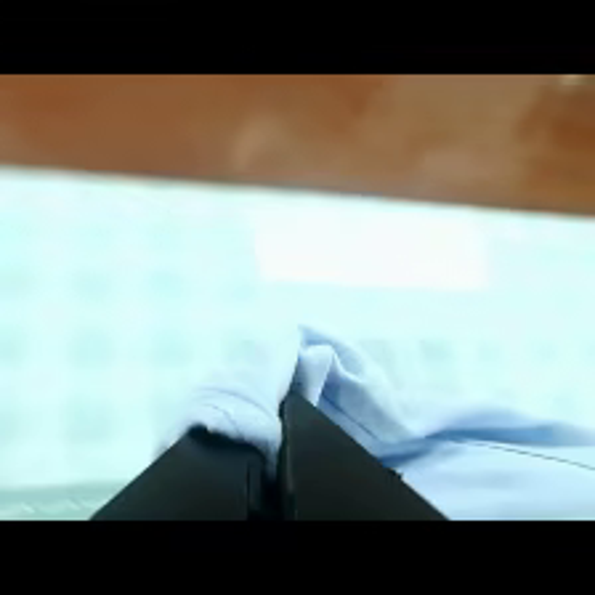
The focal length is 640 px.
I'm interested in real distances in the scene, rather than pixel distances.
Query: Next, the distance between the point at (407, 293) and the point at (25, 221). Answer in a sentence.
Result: The Euclidean distance from the point at (407, 293) to the point at (25, 221) measures 440 mm.
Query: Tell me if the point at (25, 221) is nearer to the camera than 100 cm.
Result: yes
